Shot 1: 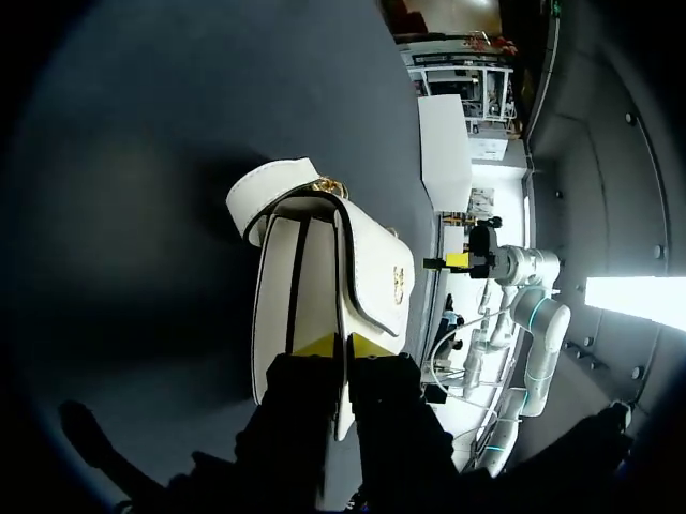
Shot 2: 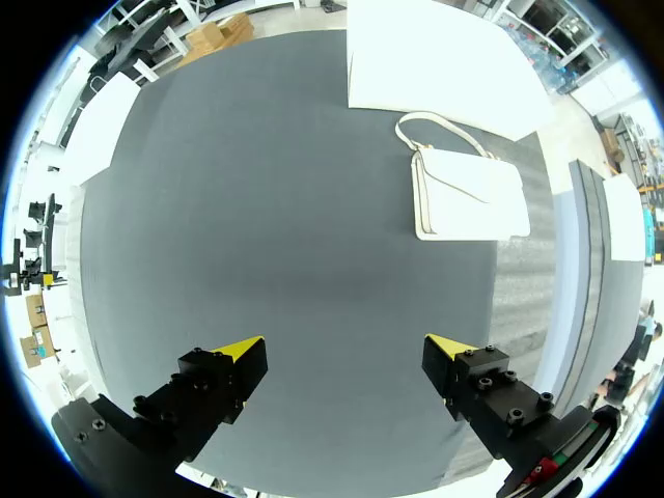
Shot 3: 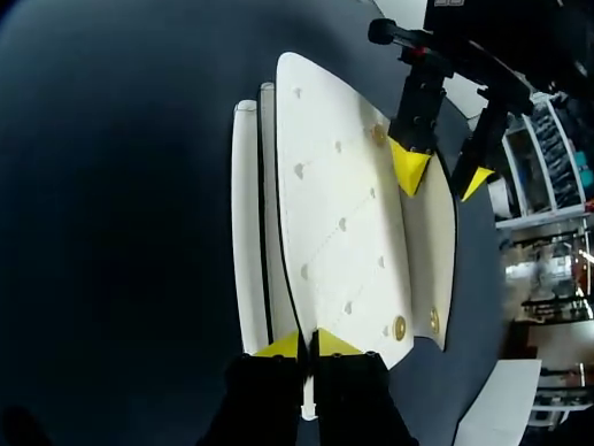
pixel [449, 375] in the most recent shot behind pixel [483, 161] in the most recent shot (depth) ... 11.3cm
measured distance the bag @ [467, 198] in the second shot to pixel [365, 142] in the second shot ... 18.3cm
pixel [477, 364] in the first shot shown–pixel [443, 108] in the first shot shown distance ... 189.8cm
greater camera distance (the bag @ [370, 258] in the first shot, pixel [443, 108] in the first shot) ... Pixel [443, 108] in the first shot
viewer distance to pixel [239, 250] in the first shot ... 12.4cm
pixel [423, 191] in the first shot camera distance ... 65.9cm
